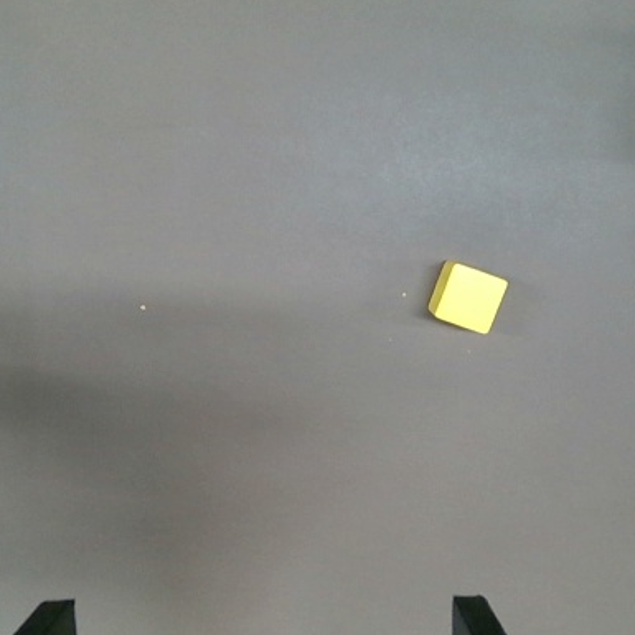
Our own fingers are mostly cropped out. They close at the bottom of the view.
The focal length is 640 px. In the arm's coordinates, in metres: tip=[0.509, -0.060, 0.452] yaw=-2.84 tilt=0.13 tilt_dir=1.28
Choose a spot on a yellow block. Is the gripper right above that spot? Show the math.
Yellow block: pixel (465, 299)
Where the gripper would land: (325, 333)
Gap right in the picture ≈ 0.124 m
Gap up in the picture ≈ 0.037 m
Picture right, in the arm's axes = (cos(yaw), sin(yaw)) = (cos(-2.84), sin(-2.84)) = (-0.955, -0.297)
Picture up, in the arm's axes = (-sin(yaw), cos(yaw)) = (0.297, -0.955)
Move = gap right × picture right + gap up × picture up = 0.124 × (-0.955, -0.297) + 0.037 × (0.297, -0.955) = (-0.107, -0.072) m
Goal = tip + move = (0.509, -0.060) + (-0.107, -0.072) = (0.402, -0.132) m
Length of the move = √((-0.107)² + (-0.072)²) = 0.129 m
Lined up (within 0.02 m)? 0.129 ≥ 0.02, so no
